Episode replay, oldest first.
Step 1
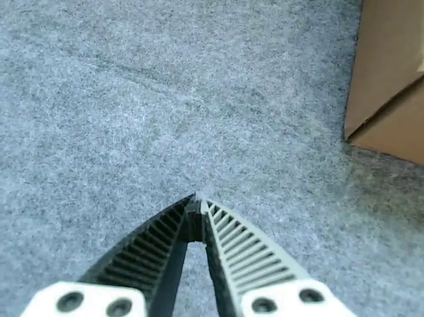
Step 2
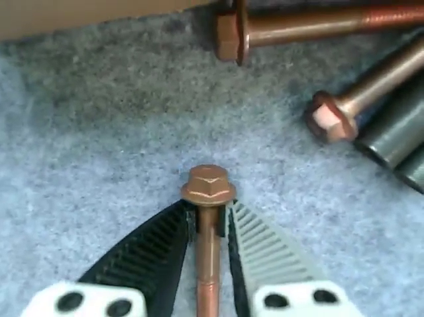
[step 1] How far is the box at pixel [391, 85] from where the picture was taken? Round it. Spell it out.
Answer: Thirteen centimetres
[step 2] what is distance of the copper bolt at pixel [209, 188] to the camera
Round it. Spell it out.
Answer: Ten centimetres
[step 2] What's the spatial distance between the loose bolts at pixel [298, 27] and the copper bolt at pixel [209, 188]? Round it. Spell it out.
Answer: Six centimetres
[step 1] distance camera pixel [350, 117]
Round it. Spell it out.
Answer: Sixteen centimetres
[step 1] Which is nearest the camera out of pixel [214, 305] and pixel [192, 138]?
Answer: Pixel [214, 305]
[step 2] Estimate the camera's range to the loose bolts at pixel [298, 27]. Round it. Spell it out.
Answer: Nine centimetres
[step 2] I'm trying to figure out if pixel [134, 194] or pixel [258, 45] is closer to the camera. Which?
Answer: Pixel [258, 45]
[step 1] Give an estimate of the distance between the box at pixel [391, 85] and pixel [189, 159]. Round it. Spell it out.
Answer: Ten centimetres
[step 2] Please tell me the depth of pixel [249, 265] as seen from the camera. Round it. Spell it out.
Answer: Nine centimetres
